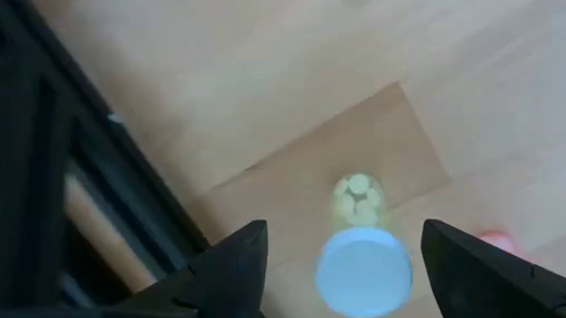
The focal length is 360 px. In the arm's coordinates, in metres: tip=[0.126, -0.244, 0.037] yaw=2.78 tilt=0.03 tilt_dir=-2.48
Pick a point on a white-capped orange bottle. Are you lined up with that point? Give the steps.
White-capped orange bottle: at (361, 263)
Where the gripper would land: (338, 237)
Offset right in the image ≈ 0.004 m
Offset up in the image ≈ 0.001 m
Image right, in the arm's axes = (cos(yaw), sin(yaw)) = (cos(2.78), sin(2.78)) = (-0.935, 0.354)
Image up, in the arm's axes = (-sin(yaw), cos(yaw)) = (-0.354, -0.935)
Move = offset right × image right + offset up × image up = 0.004 × (-0.935, 0.354) + 0.001 × (-0.354, -0.935) = (-0.004, 0.000) m
Target = tip + move = (0.126, -0.244) + (-0.004, 0.000) = (0.122, -0.244) m
Distance to move = √((-0.004)² + 0.000²) = 0.004 m
Lined up (within 0.02 m)? 0.004 < 0.02, so yes
